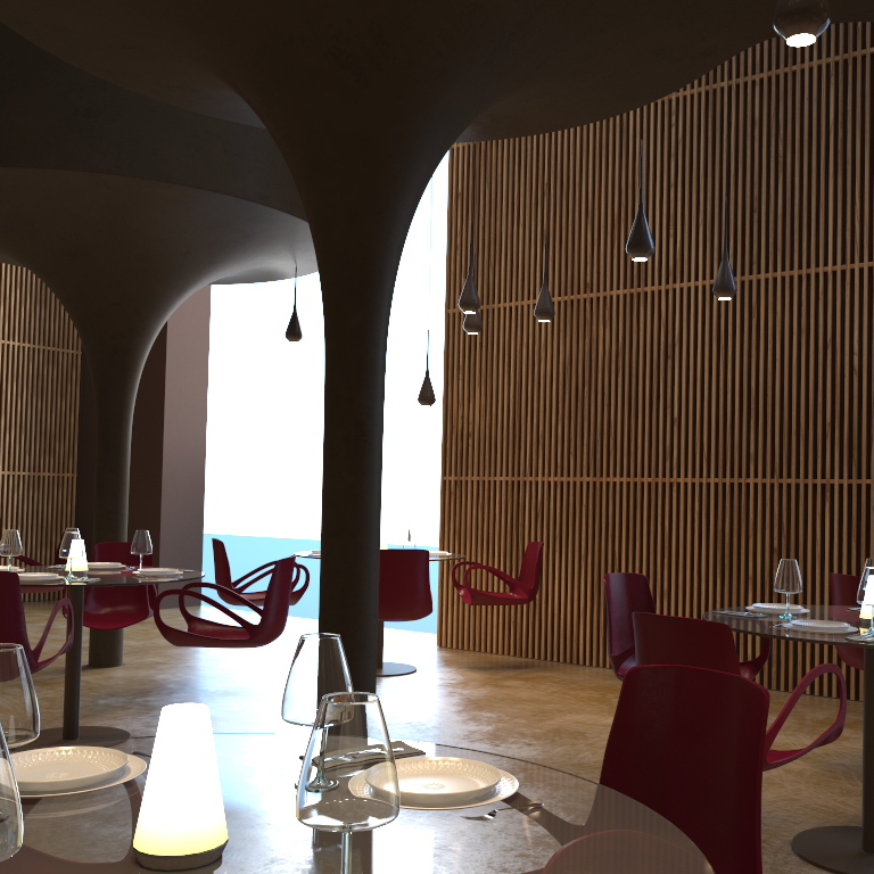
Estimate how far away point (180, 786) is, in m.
1.519
